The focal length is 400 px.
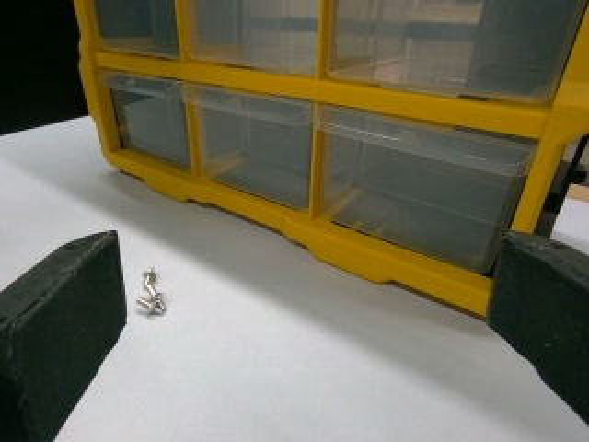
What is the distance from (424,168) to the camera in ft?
0.75

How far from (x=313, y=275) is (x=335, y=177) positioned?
0.217ft

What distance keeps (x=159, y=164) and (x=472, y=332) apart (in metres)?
0.29

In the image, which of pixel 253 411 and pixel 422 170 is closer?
pixel 253 411

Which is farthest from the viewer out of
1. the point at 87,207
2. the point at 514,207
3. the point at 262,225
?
the point at 87,207

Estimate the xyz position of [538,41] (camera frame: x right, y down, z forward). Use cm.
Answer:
(10.2, -7.5, 17.3)

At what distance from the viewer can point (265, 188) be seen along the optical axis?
1.012 feet

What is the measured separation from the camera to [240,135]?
11.88 inches

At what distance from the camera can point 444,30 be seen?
0.19 m

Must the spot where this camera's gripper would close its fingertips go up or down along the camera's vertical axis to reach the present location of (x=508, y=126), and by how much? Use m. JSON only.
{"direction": "up", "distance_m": 0.049}

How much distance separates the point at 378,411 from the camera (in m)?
0.18

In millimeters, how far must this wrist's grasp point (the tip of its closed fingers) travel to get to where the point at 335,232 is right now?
158

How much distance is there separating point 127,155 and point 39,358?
35.9 cm

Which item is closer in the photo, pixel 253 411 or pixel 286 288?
pixel 253 411

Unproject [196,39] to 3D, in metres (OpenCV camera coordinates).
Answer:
(-0.072, -0.132, 0.286)

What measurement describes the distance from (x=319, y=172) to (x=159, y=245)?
131 millimetres

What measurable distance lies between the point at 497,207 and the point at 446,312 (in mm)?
68

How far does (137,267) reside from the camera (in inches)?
10.65

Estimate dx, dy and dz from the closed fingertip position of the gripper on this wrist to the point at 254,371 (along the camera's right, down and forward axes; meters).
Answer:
(-0.022, 0.069, 0.086)

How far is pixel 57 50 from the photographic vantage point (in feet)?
3.35

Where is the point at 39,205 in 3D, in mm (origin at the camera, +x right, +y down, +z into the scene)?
(-230, -14, 347)

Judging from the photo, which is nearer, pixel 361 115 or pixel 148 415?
pixel 148 415

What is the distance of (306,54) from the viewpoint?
9.42 inches

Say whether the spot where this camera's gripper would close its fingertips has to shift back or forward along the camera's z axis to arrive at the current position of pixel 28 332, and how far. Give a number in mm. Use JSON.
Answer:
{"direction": "back", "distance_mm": 52}

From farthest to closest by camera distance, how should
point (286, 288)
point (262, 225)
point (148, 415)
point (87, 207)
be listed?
1. point (87, 207)
2. point (262, 225)
3. point (286, 288)
4. point (148, 415)

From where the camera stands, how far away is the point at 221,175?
331 millimetres

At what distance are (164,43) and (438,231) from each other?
244mm
